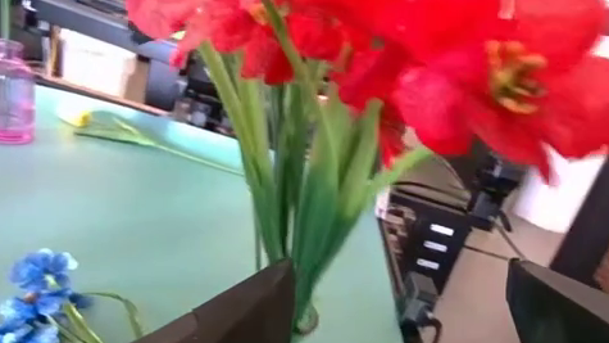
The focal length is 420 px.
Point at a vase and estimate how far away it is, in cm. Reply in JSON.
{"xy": [3, 73], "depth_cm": 52.5}
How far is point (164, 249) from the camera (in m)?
0.447
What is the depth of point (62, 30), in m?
1.085
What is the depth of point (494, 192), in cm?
86.9
